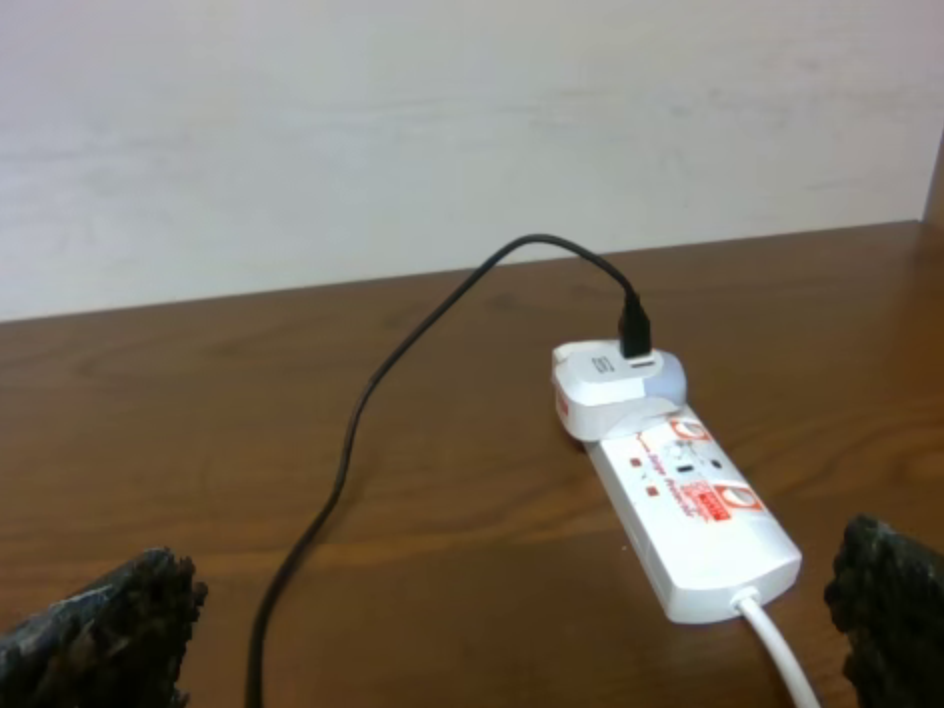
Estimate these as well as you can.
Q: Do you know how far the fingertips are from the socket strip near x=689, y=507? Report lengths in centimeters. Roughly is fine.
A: 23 centimeters.
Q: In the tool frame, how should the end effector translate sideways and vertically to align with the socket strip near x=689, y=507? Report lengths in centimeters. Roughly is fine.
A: 9 centimeters right, then 12 centimeters down.
